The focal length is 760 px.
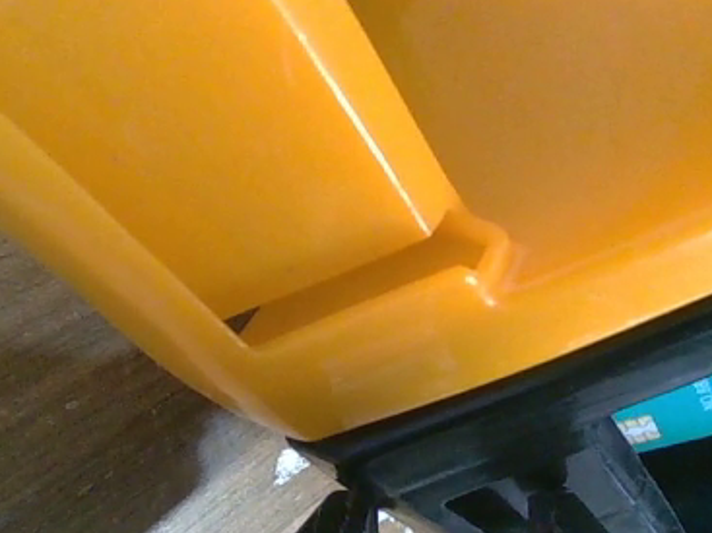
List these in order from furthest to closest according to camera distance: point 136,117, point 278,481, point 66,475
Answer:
point 278,481
point 66,475
point 136,117

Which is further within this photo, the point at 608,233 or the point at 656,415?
the point at 656,415

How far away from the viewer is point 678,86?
0.202ft

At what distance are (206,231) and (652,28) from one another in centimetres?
4.3

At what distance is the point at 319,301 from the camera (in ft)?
0.211

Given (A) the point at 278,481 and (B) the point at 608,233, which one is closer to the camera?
(B) the point at 608,233

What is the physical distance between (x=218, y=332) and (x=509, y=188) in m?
0.027

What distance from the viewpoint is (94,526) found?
0.093 meters

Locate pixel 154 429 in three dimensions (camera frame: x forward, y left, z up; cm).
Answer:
(9.6, 2.4, -2.0)

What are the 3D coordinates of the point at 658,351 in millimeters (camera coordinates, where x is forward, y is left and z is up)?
(64, -26, -7)

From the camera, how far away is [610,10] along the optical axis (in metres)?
0.069

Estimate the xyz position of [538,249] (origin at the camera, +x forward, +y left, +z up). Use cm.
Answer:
(6.1, -1.5, 0.1)

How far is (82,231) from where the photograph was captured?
5.8cm

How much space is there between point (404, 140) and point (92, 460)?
56 millimetres

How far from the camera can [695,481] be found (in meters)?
0.143

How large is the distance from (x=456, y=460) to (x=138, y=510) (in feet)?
0.141

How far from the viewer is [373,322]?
0.062m

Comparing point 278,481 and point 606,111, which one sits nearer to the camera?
point 606,111

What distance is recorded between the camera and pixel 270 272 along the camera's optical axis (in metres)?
0.063

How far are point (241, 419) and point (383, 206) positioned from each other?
5.5 centimetres

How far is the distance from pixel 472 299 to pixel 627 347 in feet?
0.053

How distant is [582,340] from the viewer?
65mm

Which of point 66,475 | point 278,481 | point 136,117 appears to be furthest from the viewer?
point 278,481
